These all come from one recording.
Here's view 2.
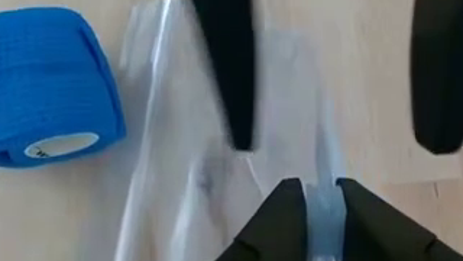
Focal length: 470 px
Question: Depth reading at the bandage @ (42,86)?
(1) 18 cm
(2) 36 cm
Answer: (1)

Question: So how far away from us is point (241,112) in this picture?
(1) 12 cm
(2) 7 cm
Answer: (2)

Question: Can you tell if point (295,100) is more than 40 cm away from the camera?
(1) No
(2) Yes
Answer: (1)

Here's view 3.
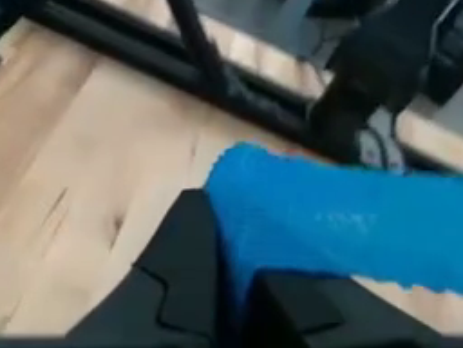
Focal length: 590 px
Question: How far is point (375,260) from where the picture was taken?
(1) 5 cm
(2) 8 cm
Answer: (2)

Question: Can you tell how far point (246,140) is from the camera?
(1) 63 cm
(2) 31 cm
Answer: (1)

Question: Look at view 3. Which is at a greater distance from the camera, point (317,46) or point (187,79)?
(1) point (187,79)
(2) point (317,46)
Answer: (2)

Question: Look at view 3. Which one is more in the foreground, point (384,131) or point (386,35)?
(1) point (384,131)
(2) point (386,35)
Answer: (2)

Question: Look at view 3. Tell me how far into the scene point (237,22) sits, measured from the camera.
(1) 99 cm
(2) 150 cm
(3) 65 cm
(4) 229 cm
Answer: (4)

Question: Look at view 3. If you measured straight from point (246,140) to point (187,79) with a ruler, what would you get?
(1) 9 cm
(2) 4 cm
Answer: (1)

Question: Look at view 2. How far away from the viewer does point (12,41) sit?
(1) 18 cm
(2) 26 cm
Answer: (1)

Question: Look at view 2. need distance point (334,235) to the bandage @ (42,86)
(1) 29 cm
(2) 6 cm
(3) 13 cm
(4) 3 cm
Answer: (3)

